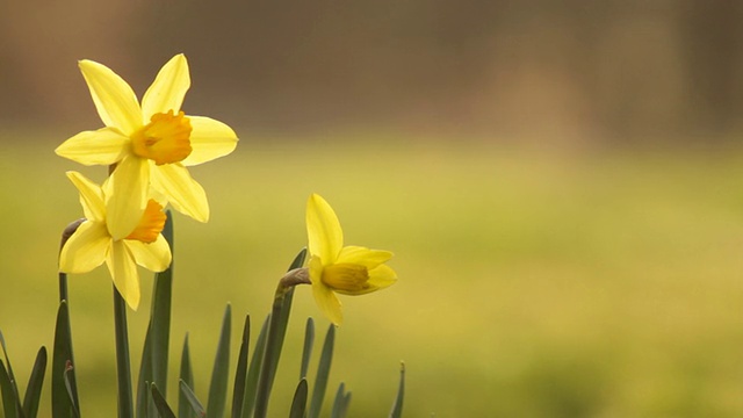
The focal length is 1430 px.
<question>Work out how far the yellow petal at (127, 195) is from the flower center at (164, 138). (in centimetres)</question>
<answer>The distance is about 2.6 centimetres.</answer>
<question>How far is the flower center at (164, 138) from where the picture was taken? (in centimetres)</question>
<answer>It's 54.2 centimetres away.</answer>
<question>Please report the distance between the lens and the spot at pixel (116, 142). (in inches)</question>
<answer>Its depth is about 21.6 inches.</answer>
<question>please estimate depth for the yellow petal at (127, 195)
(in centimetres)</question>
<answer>Roughly 54.0 centimetres from the viewpoint.</answer>
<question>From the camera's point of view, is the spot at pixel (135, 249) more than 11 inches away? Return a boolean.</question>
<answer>True</answer>
